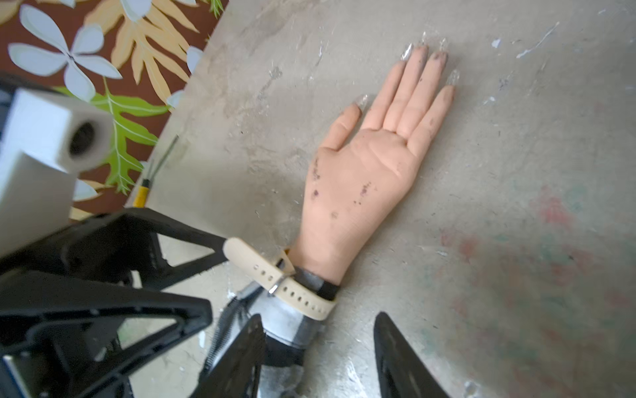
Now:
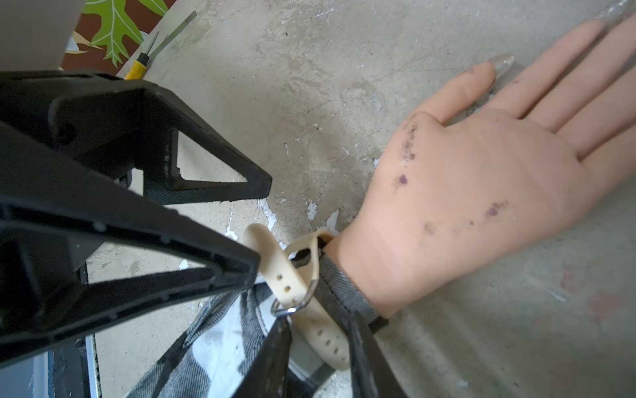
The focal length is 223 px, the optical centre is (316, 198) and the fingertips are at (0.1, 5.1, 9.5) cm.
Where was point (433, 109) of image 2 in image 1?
[328, 143]
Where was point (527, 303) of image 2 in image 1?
[427, 265]
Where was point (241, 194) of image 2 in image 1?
[212, 262]
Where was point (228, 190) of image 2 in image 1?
[201, 263]
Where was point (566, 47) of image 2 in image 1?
[390, 81]
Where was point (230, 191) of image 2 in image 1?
[203, 262]
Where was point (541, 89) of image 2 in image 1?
[384, 108]
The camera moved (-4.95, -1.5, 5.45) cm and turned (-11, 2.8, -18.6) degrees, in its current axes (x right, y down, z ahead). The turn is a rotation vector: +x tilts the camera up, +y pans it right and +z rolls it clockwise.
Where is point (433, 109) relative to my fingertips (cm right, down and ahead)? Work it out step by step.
Match in image 1: (328, 143)
Lens distortion: small
With the camera's turn undone = (328, 143) rotated by (11, -2.8, 18.6) degrees = (343, 101)
Shift in x = 343 - 433 = -90 px
Pixels from centre = 343 - 316 = 27 px
Depth = (focal length × move right - pixels from centre × move ahead) / shift = (223 × (-4.95) - 27 × 5.45) / (-90) = (-1103.85 - 147.15) / (-90) = -1251 / (-90) = 13.9 cm
Right of the camera ≈ 7.3 cm
Down from the camera ≈ -5.2 cm
Offset = (right, down, depth) - fingertips = (7.3, -5.2, 13.9) - (0.1, 5.1, 9.5) = (7.2, -10.3, 4.4) cm
Between the fingers? no
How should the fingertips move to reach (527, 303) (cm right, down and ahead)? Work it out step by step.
Match in image 1: (427, 265)
Lens distortion: small
With the camera's turn undone = (427, 265) rotated by (11, -2.8, 18.6) degrees = (390, 248)
Shift in x = 390 - 527 = -137 px
Pixels from centre = 390 - 316 = 74 px
Depth = (focal length × move right - pixels from centre × move ahead) / shift = (223 × (-4.95) - 74 × 5.45) / (-137) = (-1103.85 - 403.3) / (-137) = -1507.15 / (-137) = 11.0 cm
Right of the camera ≈ 10.5 cm
Down from the camera ≈ 4.8 cm
Offset = (right, down, depth) - fingertips = (10.5, 4.8, 11.0) - (0.1, 5.1, 9.5) = (10.4, -0.3, 1.5) cm
Between the fingers? no
